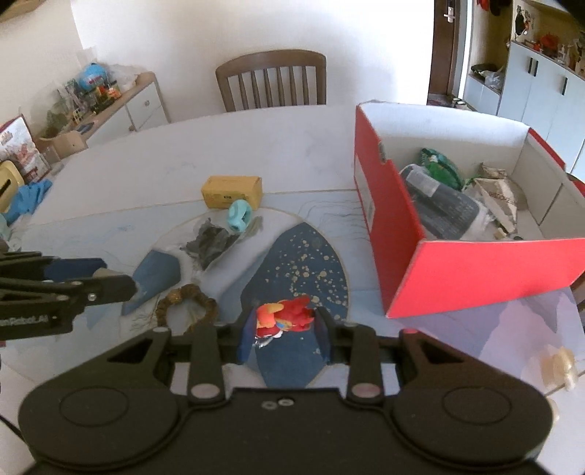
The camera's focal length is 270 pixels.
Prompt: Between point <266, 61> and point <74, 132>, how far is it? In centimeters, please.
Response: Approximately 78.3 cm

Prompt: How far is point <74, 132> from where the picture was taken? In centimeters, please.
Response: Approximately 58.1 cm

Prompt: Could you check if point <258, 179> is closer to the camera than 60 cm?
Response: Yes

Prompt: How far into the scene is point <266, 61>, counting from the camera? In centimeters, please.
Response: Approximately 93.1 cm

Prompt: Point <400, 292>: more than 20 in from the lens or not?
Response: No

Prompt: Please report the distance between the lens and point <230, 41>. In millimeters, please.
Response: Approximately 907 mm

